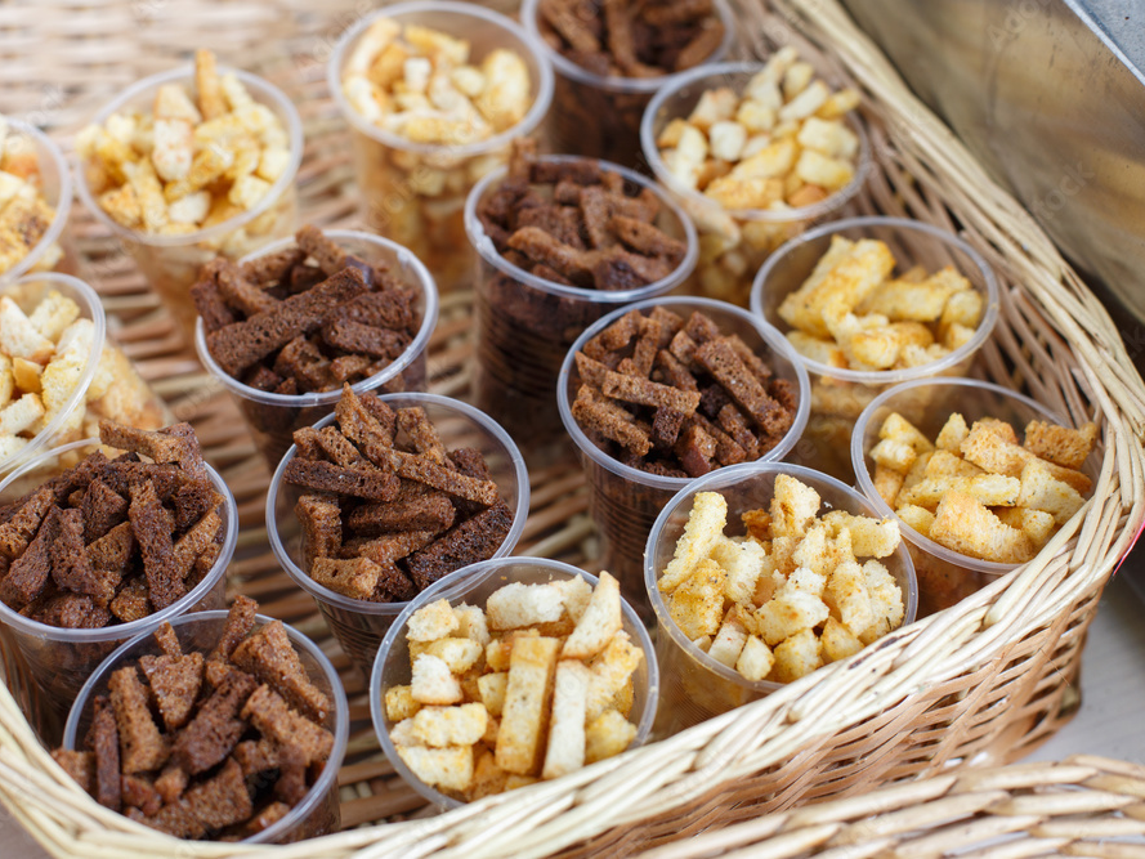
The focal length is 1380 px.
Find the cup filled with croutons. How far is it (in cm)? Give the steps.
Location: (99, 550)
Opposite edges: (1, 638), (202, 460)
Span in the image = sqrt((202 - 1)^2 + (638 - 460)^2) = 268 px
True span: about 7.3 cm
Depth = focal length * true span / span in the image = 1380 * 7.3 / 268 = 37.6 cm
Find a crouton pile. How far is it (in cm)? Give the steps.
Location: (209, 733)
Opposite edges: (75, 779), (330, 692)
Span in the image = sqrt((330 - 75)^2 + (779 - 692)^2) = 269 px
True span: about 6.7 cm
Depth = focal length * true span / span in the image = 1380 * 6.7 / 269 = 34.4 cm
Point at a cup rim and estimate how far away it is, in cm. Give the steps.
Location: (454, 594)
Opposite edges: (369, 684), (642, 620)
Span in the image = sqrt((642 - 369)^2 + (684 - 620)^2) = 280 px
True span: about 7.3 cm
Depth = focal length * true span / span in the image = 1380 * 7.3 / 280 = 36.0 cm
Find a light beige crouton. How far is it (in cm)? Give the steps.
Location: (527, 705)
Opposite edges: (515, 773), (539, 636)
Span in the image = sqrt((539 - 515)^2 + (773 - 636)^2) = 139 px
True span: about 3.4 cm
Depth = focal length * true span / span in the image = 1380 * 3.4 / 139 = 33.8 cm
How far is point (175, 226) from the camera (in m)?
0.476
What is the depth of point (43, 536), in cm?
37.5
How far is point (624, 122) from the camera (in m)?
0.560
